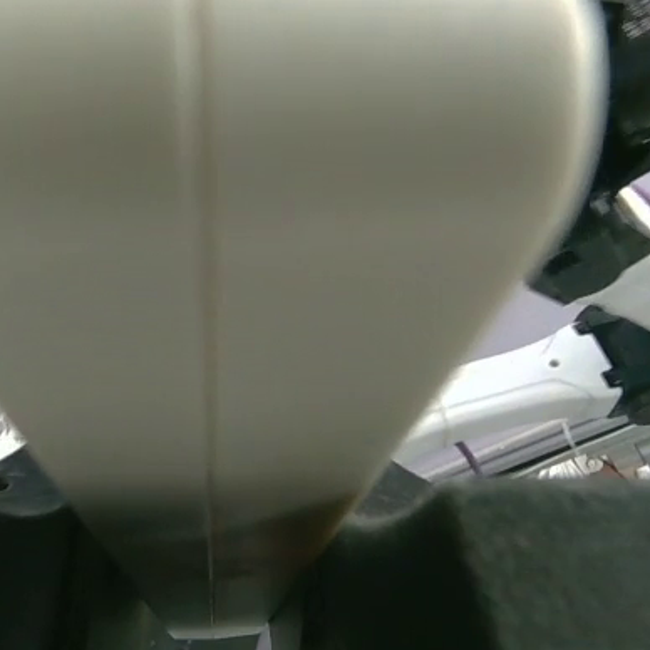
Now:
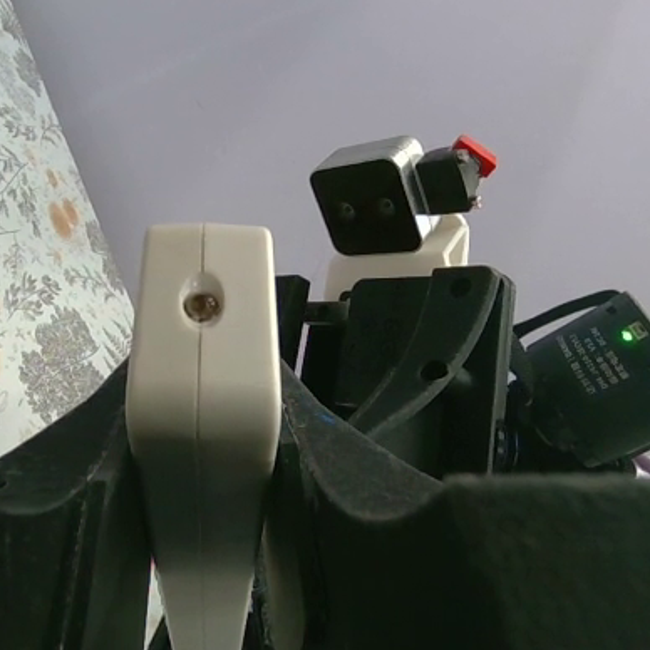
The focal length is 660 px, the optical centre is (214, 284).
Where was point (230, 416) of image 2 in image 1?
moved
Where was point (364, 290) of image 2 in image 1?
moved
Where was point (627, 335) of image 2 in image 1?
moved
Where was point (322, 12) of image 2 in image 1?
out of view
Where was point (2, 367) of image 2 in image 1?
out of view
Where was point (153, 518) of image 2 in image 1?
on the gripper
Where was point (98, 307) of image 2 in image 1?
hidden
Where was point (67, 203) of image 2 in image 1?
hidden
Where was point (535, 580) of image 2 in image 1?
on the gripper
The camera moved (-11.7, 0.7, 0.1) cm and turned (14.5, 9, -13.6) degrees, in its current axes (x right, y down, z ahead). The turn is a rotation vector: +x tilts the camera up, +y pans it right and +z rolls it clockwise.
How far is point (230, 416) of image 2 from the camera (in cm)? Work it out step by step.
Same point in image 1: it moved, so can't triangulate
Estimated depth ≈ 8.0 cm
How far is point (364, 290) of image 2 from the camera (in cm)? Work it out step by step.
Same point in image 1: it moved, so can't triangulate
Estimated depth ≈ 25.0 cm
